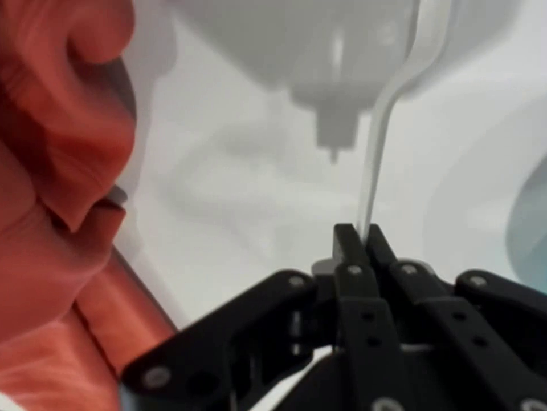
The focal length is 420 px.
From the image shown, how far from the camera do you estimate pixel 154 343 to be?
285 mm

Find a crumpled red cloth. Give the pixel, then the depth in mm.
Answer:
(8, 189), 159 mm

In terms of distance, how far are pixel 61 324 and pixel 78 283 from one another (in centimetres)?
8.6

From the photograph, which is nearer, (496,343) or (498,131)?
(496,343)

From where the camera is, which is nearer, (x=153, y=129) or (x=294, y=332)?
(x=294, y=332)

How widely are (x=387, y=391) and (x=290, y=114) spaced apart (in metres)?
0.140

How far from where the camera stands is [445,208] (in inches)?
8.42

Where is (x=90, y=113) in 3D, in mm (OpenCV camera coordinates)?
(-72, -36, 166)

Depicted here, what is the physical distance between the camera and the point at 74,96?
6.07 inches

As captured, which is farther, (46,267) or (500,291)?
(46,267)

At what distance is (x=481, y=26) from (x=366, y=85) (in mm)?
47

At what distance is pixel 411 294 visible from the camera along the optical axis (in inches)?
4.47

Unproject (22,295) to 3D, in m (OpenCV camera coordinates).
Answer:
(-0.108, 0.039, 0.181)

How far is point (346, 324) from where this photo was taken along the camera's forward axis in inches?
3.72

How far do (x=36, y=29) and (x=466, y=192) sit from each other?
191mm

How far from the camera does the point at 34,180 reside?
17.5cm

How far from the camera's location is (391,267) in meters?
0.131

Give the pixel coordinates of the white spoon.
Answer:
(378, 131)

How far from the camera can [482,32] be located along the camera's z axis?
16.1 cm
